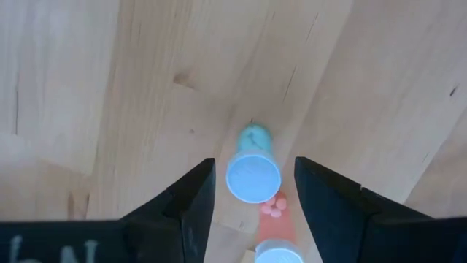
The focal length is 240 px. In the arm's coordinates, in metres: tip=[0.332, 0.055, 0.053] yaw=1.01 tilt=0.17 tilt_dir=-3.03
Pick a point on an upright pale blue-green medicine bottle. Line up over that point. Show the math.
Upright pale blue-green medicine bottle: at (252, 174)
Going straight down, the gripper lands at: (256, 170)
Error right in the picture ≈ -0.001 m
Error up in the picture ≈ -0.002 m
Picture right, in the arm's axes = (cos(yaw), sin(yaw)) = (cos(1.01), sin(1.01)) = (0.532, 0.847)
Picture up, in the arm's axes = (-sin(yaw), cos(yaw)) = (-0.847, 0.532)
Move = error right × picture right + error up × picture up = -0.001 × (0.532, 0.847) + (-0.002) × (-0.847, 0.532) = (0.001, -0.002) m
Target = tip + move = (0.332, 0.055) + (0.001, -0.002) = (0.333, 0.053) m
Length of the move = √(0.001² + (-0.002)²) = 0.002 m
Lined up before moving (within 0.02 m)? 0.002 < 0.02, so yes
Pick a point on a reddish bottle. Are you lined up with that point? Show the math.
Reddish bottle: at (276, 251)
Going straight down, the gripper lands at: (256, 170)
Error right in the picture ≈ 0.012 m
Error up in the picture ≈ -0.051 m
Picture right, in the arm's axes = (cos(yaw), sin(yaw)) = (cos(1.01), sin(1.01)) = (0.532, 0.847)
Picture up, in the arm's axes = (-sin(yaw), cos(yaw)) = (-0.847, 0.532)
Move = error right × picture right + error up × picture up = 0.012 × (0.532, 0.847) + (-0.051) × (-0.847, 0.532) = (0.050, -0.017) m
Target = tip + move = (0.332, 0.055) + (0.050, -0.017) = (0.382, 0.038) m
Length of the move = √(0.050² + (-0.017)²) = 0.053 m
Lined up (within 0.02 m)? 0.053 ≥ 0.02, so no
